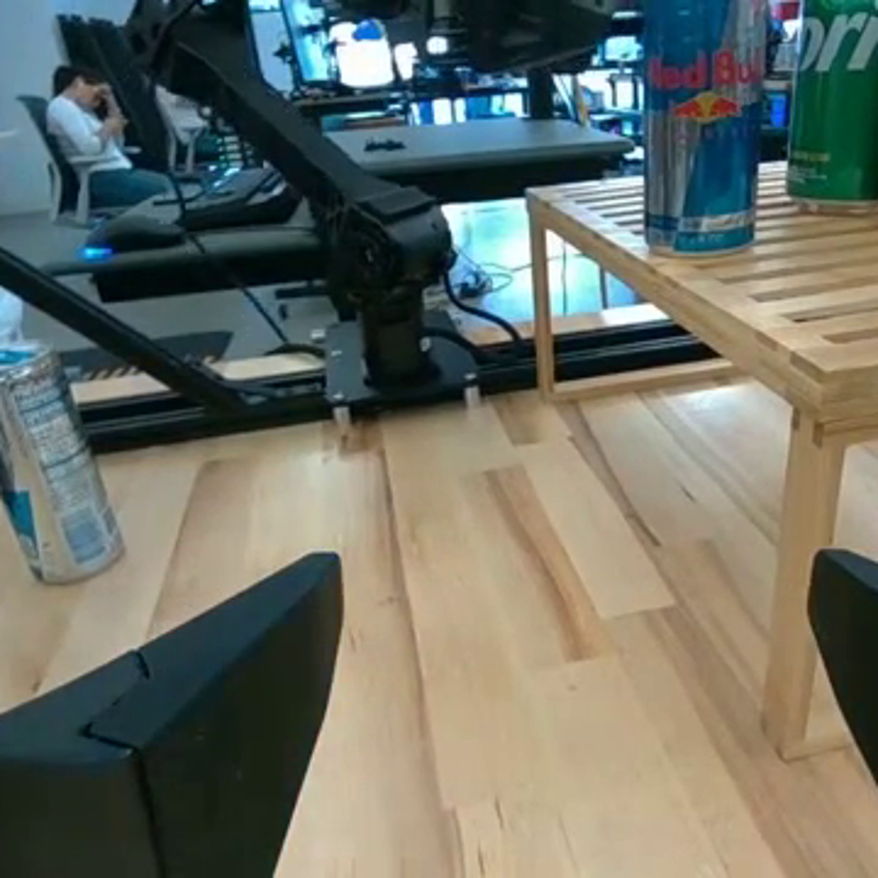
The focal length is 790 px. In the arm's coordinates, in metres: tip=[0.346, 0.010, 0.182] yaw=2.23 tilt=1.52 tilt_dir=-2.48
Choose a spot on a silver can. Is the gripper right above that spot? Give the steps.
Silver can: pixel (10, 381)
Where the gripper would land: below the image
Error right in the image ≈ -0.274 m
Error up in the image ≈ 0.293 m
Image right, in the arm's axes = (cos(yaw), sin(yaw)) = (cos(2.23), sin(2.23)) = (-0.612, 0.790)
Image up, in the arm's axes = (-sin(yaw), cos(yaw)) = (-0.790, -0.612)
Move = error right · image right + error up · image up = -0.274 · (-0.612, 0.790) + 0.293 · (-0.790, -0.612) = (-0.064, -0.396) m
Goal = tip + move = (0.346, 0.010) + (-0.064, -0.396) = (0.282, -0.386) m
Length of the move = √((-0.064)² + (-0.396)²) = 0.401 m
Lined up (within 0.02 m)? 0.401 ≥ 0.02, so no
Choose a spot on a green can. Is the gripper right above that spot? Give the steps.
Green can: pixel (835, 125)
Where the gripper would land: below the image
Error right in the image ≈ 0.161 m
Error up in the image ≈ 0.347 m
Image right, in the arm's axes = (cos(yaw), sin(yaw)) = (cos(2.23), sin(2.23)) = (-0.612, 0.790)
Image up, in the arm's axes = (-sin(yaw), cos(yaw)) = (-0.790, -0.612)
Move = error right · image right + error up · image up = 0.161 · (-0.612, 0.790) + 0.347 · (-0.790, -0.612) = (-0.373, -0.085) m
Goal = tip + move = (0.346, 0.010) + (-0.373, -0.085) = (-0.027, -0.075) m
Length of the move = √((-0.373)² + (-0.085)²) = 0.383 m
Lined up (within 0.02 m)? 0.383 ≥ 0.02, so no
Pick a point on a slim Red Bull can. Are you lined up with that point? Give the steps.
Slim Red Bull can: pixel (703, 40)
Where the gripper would land: below the image
Error right in the image ≈ 0.076 m
Error up in the image ≈ 0.273 m
Image right, in the arm's axes = (cos(yaw), sin(yaw)) = (cos(2.23), sin(2.23)) = (-0.612, 0.790)
Image up, in the arm's axes = (-sin(yaw), cos(yaw)) = (-0.790, -0.612)
Move = error right · image right + error up · image up = 0.076 · (-0.612, 0.790) + 0.273 · (-0.790, -0.612) = (-0.262, -0.107) m
Goal = tip + move = (0.346, 0.010) + (-0.262, -0.107) = (0.084, -0.097) m
Length of the move = √((-0.262)² + (-0.107)²) = 0.283 m
Lined up (within 0.02 m)? 0.283 ≥ 0.02, so no
